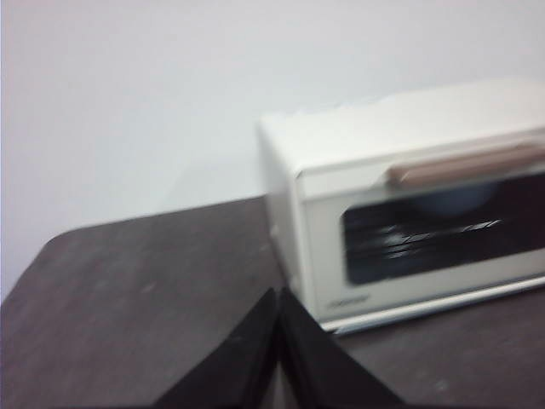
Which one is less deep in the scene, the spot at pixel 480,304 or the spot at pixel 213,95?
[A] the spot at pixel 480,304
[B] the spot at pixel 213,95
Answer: [A]
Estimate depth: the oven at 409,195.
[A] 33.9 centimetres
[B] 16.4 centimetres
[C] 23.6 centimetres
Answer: [A]
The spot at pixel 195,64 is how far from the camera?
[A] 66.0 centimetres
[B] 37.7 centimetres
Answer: [A]
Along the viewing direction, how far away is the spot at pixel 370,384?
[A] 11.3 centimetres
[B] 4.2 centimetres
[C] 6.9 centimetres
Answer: [C]
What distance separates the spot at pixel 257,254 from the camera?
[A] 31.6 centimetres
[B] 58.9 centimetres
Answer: [B]
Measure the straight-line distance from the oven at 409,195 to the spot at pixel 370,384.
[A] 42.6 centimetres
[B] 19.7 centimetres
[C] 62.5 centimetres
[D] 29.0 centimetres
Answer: [D]
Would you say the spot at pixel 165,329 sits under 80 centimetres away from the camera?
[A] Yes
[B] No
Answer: [A]
